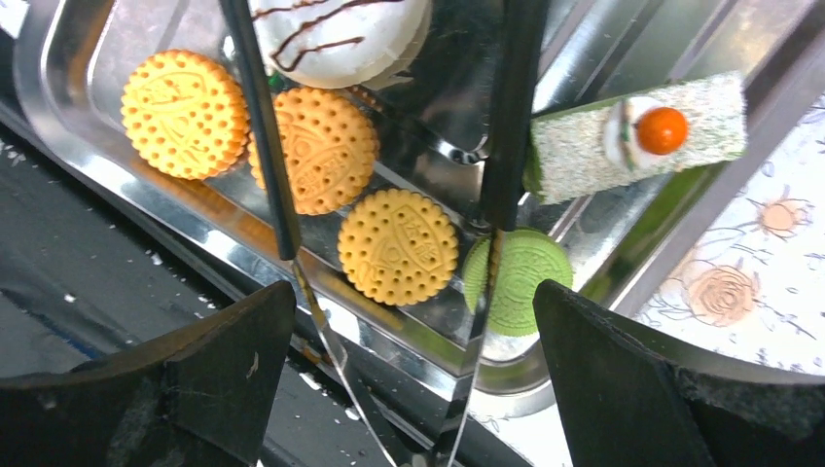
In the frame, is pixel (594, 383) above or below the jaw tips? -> below
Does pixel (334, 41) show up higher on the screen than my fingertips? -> yes
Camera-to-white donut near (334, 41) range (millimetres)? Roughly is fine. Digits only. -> 130
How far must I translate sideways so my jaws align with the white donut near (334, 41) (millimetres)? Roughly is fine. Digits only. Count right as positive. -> -25
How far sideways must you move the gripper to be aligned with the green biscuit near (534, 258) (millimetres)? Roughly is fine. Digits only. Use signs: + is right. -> 47
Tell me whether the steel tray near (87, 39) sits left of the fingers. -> yes
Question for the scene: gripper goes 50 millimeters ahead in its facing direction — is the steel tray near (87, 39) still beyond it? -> yes
